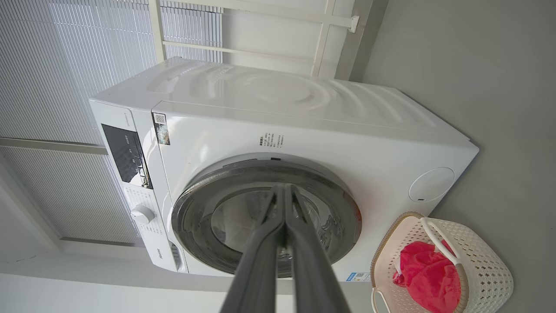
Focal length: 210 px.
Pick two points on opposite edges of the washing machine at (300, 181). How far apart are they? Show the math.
Physical size: about 73.0 cm
Opposite edges: (108, 155), (440, 201)
Apparent size = sqrt((440 - 108)^2 + (201 - 155)^2) = 335 px
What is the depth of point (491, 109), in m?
0.398
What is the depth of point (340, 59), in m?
1.085
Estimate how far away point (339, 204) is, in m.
0.442
